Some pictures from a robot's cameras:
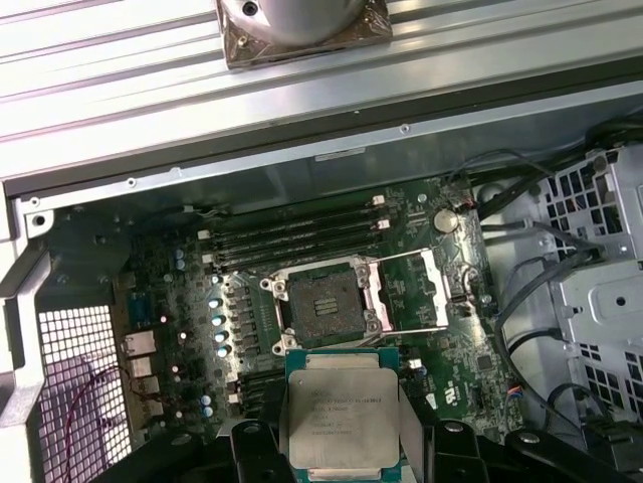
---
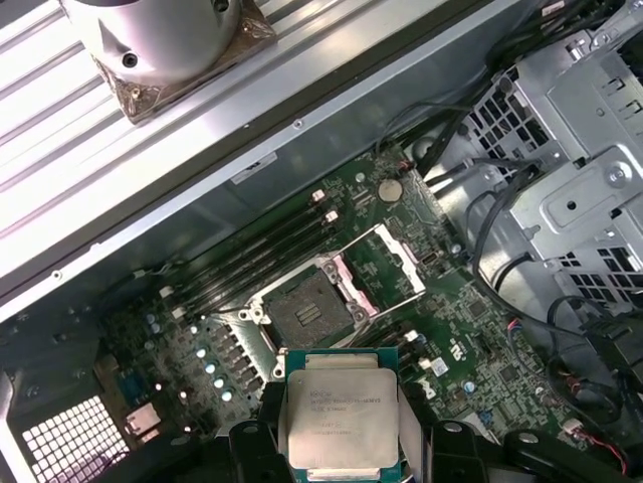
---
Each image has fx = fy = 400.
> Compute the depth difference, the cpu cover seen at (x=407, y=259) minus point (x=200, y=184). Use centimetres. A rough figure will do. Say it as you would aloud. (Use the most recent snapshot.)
nine centimetres
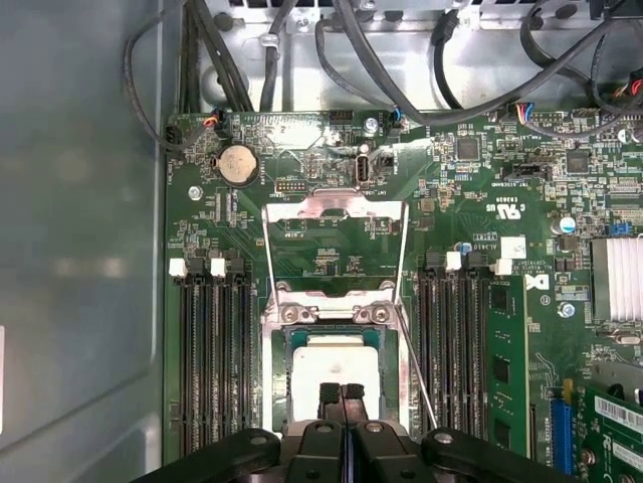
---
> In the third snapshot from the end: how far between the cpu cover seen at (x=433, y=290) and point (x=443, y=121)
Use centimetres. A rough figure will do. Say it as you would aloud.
eighteen centimetres
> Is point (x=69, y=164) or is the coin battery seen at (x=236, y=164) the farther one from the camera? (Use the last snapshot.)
the coin battery seen at (x=236, y=164)
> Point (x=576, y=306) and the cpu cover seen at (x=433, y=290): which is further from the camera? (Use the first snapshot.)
the cpu cover seen at (x=433, y=290)
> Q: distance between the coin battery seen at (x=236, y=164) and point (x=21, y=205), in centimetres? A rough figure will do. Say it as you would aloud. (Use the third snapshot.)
eleven centimetres
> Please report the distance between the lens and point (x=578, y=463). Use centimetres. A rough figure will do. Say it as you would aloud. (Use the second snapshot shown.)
ten centimetres
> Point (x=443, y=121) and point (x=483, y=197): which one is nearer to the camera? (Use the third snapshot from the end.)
point (x=443, y=121)
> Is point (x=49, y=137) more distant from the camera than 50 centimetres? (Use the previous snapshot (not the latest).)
no
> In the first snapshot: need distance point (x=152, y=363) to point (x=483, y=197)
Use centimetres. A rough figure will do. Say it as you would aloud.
thirty-one centimetres
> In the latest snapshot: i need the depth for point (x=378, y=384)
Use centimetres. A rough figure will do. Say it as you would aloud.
twenty centimetres
